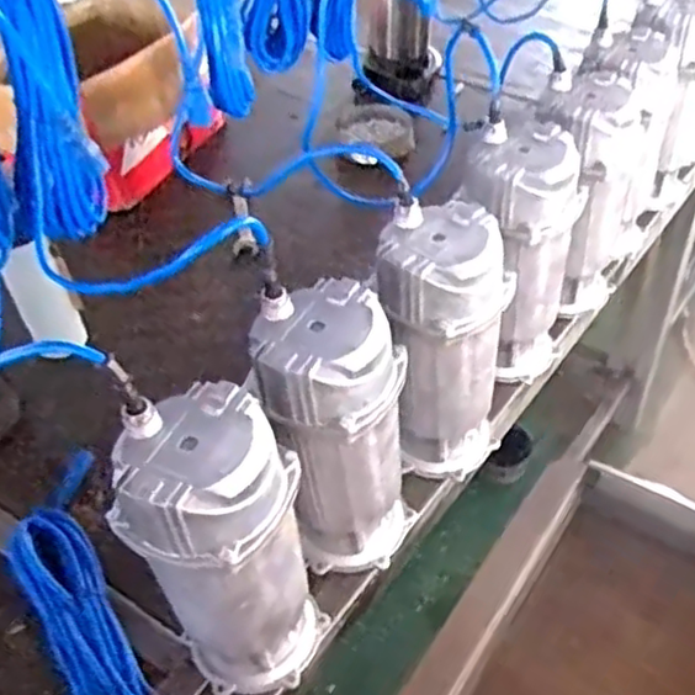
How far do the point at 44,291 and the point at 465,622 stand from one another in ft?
2.252

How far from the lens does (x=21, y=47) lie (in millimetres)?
717

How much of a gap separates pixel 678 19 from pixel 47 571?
3.494ft

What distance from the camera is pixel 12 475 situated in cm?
104.4

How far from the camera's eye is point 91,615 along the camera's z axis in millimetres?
792

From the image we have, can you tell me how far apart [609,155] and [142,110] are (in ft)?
2.557

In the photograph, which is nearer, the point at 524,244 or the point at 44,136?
the point at 44,136

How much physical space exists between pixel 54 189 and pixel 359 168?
72.1 cm

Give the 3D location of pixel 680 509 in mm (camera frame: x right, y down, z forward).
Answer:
(404, 196, 938)

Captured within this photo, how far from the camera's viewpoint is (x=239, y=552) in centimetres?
59.7

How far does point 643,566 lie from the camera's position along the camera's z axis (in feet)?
3.083

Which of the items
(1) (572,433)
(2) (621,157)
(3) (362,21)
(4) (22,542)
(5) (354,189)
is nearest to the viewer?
(4) (22,542)

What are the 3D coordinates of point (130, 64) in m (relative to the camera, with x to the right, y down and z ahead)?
(-0.334, -0.436, 1.302)

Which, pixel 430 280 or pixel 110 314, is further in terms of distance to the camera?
pixel 110 314

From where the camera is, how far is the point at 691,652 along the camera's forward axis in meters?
0.900

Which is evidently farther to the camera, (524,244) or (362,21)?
(362,21)

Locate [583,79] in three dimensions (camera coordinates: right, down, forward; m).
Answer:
(0.292, -0.330, 1.000)

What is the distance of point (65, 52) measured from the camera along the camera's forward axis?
76.2 cm

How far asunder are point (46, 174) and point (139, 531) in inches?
14.71

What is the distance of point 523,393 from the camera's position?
3.427 feet

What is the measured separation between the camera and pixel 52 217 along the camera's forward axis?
2.712ft

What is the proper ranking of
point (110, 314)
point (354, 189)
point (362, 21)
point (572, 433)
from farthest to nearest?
1. point (572, 433)
2. point (362, 21)
3. point (354, 189)
4. point (110, 314)

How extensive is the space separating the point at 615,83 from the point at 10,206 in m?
0.702
